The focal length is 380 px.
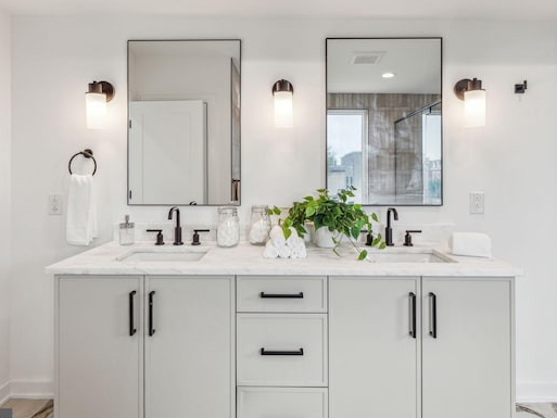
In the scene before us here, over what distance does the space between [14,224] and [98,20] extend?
1.27 meters

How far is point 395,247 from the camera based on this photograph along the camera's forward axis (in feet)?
6.85

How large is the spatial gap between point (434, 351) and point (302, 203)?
0.91 meters

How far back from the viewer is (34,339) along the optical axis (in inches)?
88.5

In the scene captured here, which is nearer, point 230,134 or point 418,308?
point 418,308

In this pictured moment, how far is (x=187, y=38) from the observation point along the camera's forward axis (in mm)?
2179

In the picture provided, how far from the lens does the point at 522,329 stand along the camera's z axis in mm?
2184

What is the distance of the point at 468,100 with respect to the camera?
6.78ft

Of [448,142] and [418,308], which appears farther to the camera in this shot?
[448,142]

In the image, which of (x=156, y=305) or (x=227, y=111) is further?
(x=227, y=111)

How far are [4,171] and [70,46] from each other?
0.80 m

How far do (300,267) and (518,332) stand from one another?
1.49m

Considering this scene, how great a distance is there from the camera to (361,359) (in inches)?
62.7

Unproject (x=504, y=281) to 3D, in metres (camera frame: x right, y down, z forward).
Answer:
(0.93, 0.30, 1.56)

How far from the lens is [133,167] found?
220 centimetres

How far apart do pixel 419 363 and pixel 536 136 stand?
58.6 inches

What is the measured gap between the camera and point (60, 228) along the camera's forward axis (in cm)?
223

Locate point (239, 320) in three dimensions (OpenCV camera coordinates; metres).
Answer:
(-0.16, 0.47, 1.61)

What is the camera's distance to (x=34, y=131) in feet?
7.24

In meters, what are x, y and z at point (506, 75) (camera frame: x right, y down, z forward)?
(1.30, -0.76, 2.14)

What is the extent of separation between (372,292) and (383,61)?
1.32 meters
